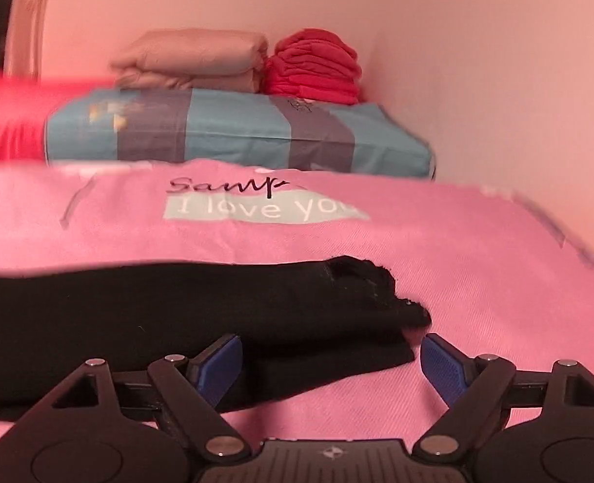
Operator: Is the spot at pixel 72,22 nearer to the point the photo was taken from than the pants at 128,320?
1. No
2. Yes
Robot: 1
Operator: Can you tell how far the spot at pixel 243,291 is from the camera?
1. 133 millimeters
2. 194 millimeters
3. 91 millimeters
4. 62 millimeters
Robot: 2
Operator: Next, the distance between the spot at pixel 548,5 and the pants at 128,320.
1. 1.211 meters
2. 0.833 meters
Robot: 2
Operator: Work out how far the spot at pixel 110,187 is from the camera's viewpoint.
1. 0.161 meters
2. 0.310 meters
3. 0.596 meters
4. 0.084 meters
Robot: 2
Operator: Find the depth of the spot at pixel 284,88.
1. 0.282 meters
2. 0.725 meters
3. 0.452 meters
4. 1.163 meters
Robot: 4
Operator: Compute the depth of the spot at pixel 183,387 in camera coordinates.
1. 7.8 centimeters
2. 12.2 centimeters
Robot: 1
